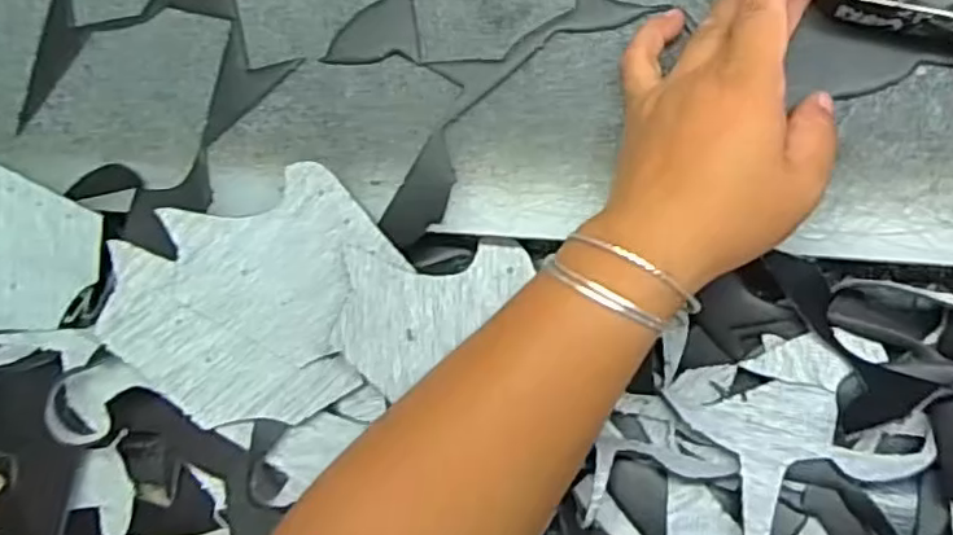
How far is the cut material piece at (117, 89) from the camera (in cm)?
42.4
